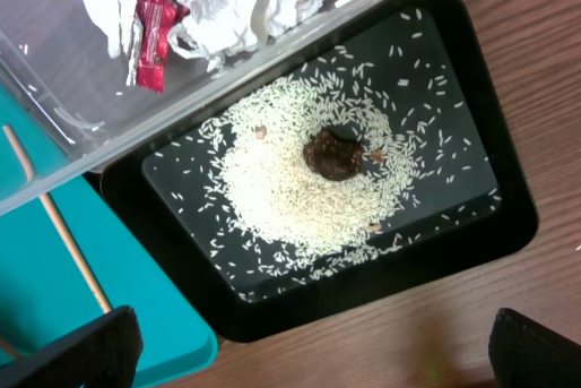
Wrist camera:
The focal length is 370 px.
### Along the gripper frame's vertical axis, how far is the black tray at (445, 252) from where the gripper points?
Down: 9.2 cm.

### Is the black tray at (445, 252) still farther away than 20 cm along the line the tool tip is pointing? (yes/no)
No.

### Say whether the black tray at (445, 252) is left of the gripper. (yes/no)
No.

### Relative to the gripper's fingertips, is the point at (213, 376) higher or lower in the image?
Lower.

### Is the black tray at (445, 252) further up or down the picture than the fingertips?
Up.

